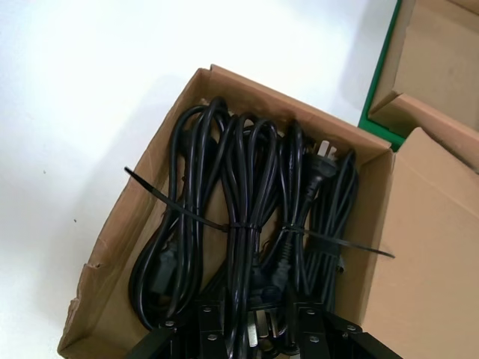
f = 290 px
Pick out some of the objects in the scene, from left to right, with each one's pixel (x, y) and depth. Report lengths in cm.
brown cardboard box: [423, 209], 26.5 cm
brown cardboard box: [432, 58], 37.1 cm

